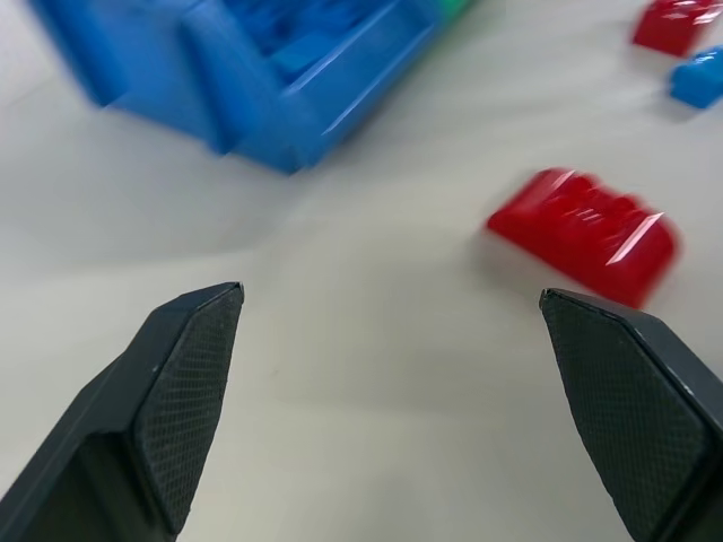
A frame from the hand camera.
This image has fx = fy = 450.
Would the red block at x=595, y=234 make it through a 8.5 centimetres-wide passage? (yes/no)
Yes.
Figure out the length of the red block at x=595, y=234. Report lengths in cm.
around 5.7 centimetres
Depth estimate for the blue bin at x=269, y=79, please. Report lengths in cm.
I'd estimate 17.0 centimetres.
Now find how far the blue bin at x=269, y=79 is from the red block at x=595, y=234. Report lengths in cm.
~13.3 centimetres
